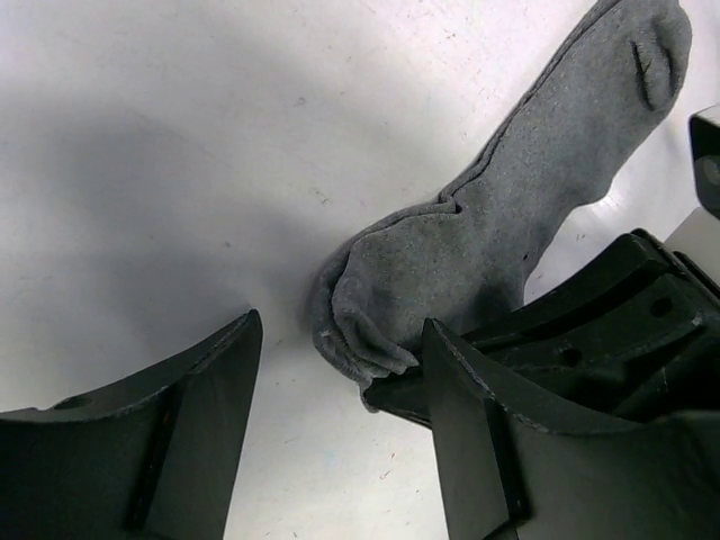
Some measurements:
**How far is the spot at (586, 123) to the grey sock at (484, 248)? (in meters) Just the number.**
0.073

**What's the z-distance of the grey sock at (484, 248) from the camera? (in meters) Just the number.**
0.197

**The spot at (590, 64) from the spot at (219, 101), distance? (in meters) Just the number.**
0.155

**Tell me the distance from the camera to the spot at (638, 498). (in meters) Just the number.**
0.040

